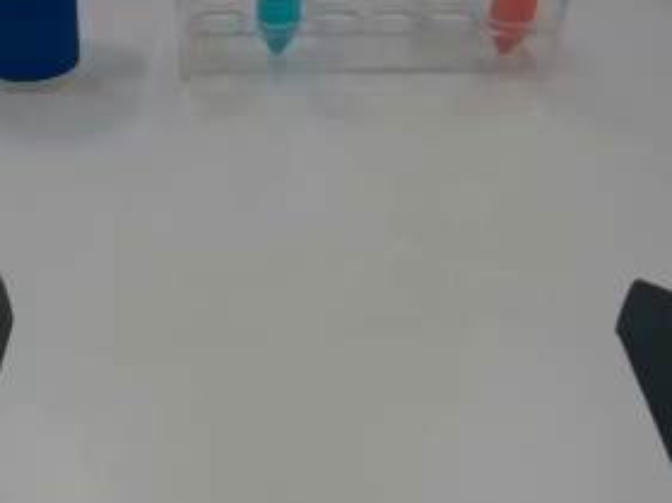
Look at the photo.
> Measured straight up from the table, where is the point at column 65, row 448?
Its height is 0 mm.
